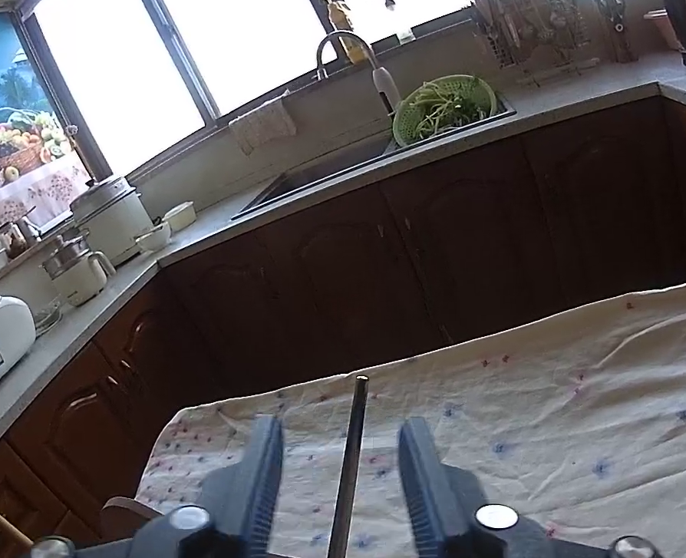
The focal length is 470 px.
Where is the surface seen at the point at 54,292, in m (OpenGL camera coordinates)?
(-1.011, -0.036, -1.442)

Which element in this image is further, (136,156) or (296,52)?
(136,156)

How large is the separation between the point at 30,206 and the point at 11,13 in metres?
1.10

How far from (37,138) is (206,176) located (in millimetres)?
875

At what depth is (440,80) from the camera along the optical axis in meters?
1.25

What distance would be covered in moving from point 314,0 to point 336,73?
358 mm

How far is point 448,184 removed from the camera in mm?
1054

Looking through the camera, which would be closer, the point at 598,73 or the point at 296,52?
the point at 598,73

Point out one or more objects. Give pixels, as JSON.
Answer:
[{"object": "dark metal utensil handle", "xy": [347, 485]}]

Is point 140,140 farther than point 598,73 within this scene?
Yes

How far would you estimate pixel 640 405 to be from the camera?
28.1 centimetres

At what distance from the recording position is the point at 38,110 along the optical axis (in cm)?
177.8

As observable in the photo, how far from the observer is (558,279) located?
1103 mm

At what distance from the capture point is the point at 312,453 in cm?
39.6

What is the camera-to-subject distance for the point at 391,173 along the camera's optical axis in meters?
1.07

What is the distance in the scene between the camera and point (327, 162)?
151.0 cm

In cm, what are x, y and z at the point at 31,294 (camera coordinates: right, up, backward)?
(-109.3, -3.9, -140.5)

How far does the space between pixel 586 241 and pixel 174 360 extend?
3.812 ft
